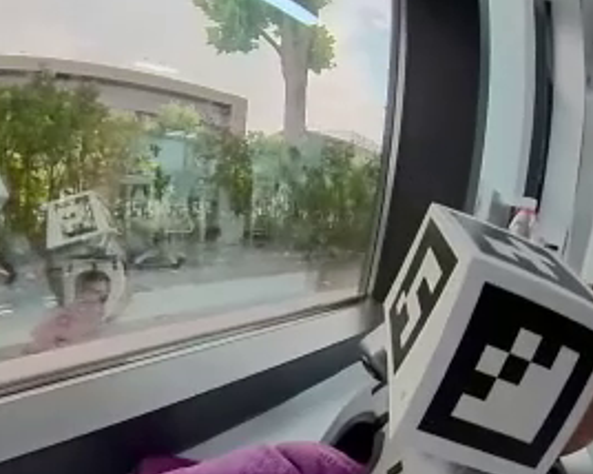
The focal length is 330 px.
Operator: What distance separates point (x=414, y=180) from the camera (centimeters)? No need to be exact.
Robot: Approximately 55 cm.
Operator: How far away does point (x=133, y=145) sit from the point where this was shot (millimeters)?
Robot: Depth: 265 mm.
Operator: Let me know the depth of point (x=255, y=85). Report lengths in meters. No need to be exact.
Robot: 0.36 m, roughly.
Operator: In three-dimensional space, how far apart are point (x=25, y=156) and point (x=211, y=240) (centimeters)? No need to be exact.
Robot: It's about 19 cm.
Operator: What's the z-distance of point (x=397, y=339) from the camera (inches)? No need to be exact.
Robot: I'd say 5 in.
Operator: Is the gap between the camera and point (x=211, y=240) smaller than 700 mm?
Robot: yes
